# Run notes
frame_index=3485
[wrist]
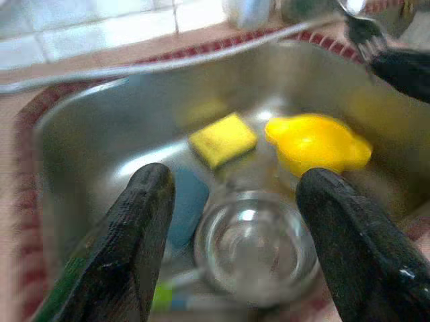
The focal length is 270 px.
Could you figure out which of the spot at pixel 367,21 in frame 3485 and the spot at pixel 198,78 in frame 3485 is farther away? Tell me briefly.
I think the spot at pixel 198,78 in frame 3485.
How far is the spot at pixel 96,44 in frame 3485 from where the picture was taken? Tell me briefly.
37.0 cm, roughly.
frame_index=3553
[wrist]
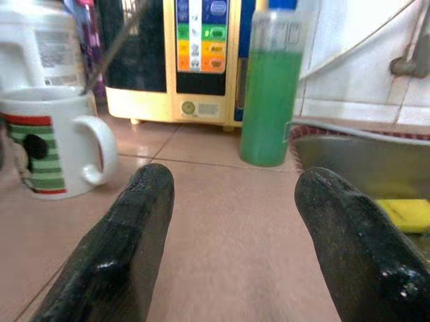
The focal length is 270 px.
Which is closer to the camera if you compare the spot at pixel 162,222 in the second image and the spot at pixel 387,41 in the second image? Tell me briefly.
It's the spot at pixel 162,222 in the second image.
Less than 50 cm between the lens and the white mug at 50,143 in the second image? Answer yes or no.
Yes.
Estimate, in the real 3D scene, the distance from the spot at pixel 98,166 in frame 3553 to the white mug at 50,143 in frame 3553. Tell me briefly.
Close to 4.2 cm.
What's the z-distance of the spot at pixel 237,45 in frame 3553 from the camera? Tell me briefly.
Roughly 34.5 cm from the viewpoint.
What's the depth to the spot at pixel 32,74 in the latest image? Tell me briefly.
Somewhere near 37.7 cm.
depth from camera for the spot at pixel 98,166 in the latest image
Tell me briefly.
That's 24.6 cm.
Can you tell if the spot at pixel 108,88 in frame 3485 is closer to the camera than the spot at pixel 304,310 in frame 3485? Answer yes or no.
No.
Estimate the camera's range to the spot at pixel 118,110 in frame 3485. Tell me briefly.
Its depth is about 35.1 cm.
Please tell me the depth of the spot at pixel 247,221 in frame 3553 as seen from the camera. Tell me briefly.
Estimated at 23.1 cm.
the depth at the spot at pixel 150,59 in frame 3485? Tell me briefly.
Roughly 35.2 cm from the viewpoint.
